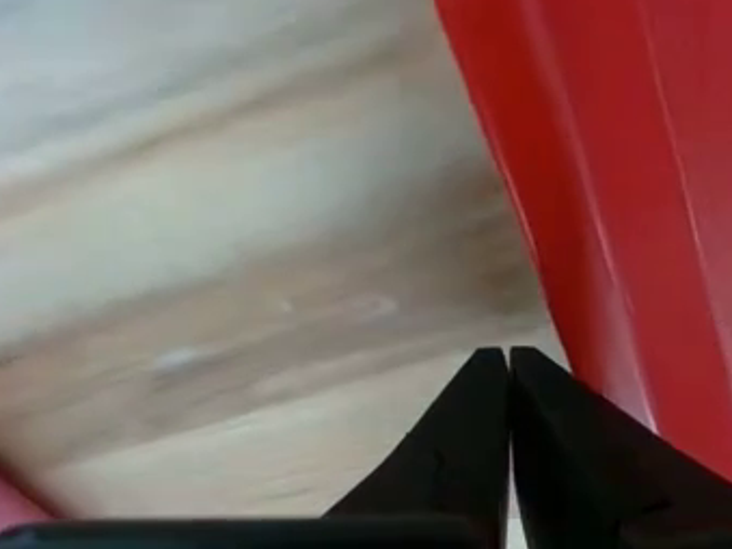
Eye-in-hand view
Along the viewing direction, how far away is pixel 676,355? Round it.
12 cm
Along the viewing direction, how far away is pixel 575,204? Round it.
10 cm
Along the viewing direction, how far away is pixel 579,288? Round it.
11 cm
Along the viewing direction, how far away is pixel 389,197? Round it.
11 cm
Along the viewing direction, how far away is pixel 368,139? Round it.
10 cm
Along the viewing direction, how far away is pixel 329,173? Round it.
11 cm
